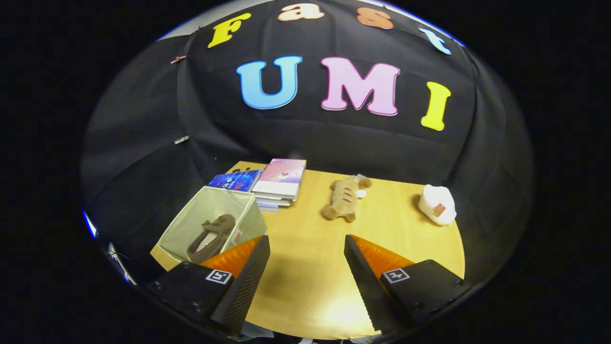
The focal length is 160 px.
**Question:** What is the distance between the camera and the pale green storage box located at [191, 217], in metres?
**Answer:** 0.354

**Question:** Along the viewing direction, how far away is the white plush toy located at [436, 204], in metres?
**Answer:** 0.410

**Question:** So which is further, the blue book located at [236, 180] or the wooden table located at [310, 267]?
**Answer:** blue book

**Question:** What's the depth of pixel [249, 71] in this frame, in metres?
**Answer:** 0.554

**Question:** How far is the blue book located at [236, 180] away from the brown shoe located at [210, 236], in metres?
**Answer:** 0.304

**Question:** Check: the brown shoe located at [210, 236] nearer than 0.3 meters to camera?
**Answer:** no

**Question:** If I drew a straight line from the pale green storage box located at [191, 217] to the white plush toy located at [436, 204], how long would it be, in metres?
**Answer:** 0.801

